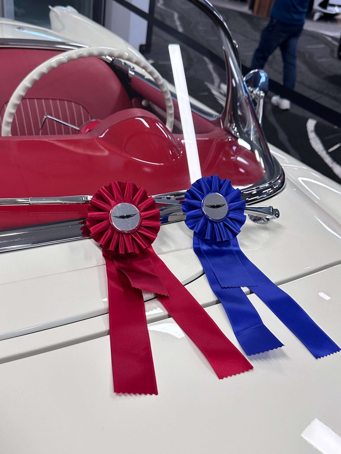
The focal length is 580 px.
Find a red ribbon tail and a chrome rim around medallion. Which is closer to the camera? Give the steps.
Red ribbon tail: at (129, 335), depth ≈ 69.2 cm
Chrome rim around medallion: at (125, 217), depth ≈ 77.3 cm
Depths: 69.2 < 77.3
Answer: red ribbon tail
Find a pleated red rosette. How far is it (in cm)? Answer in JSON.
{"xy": [146, 272], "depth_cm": 76.0}
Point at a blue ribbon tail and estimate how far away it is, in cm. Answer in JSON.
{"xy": [235, 296], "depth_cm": 76.4}
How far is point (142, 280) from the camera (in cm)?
74.8
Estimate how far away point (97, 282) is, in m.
0.746
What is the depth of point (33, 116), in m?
1.152
